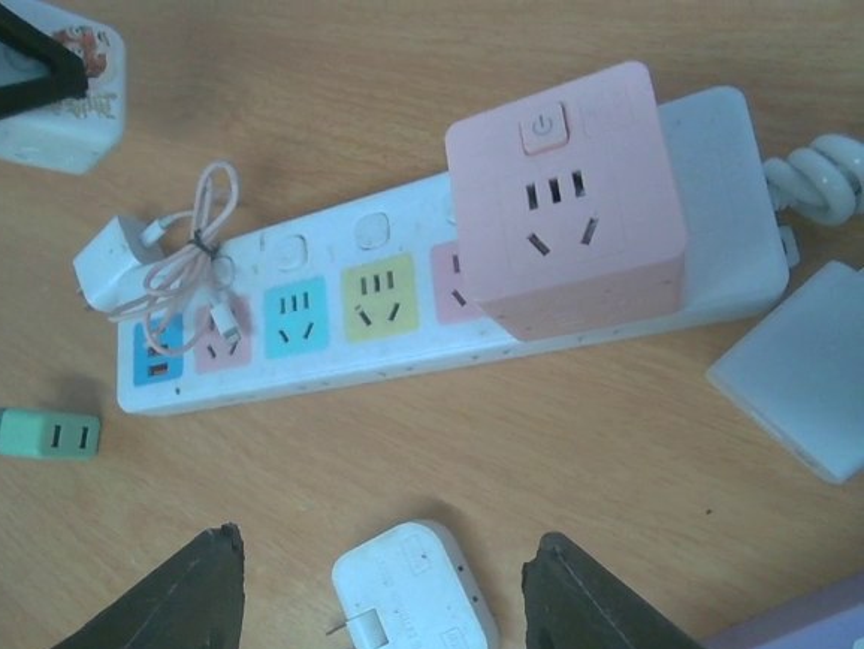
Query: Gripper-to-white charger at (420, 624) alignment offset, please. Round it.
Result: The offset is 1 centimetre right and 12 centimetres down.
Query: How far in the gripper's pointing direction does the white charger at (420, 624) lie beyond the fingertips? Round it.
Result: The white charger at (420, 624) is 9 centimetres ahead.
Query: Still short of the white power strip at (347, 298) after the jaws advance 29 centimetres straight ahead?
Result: nope
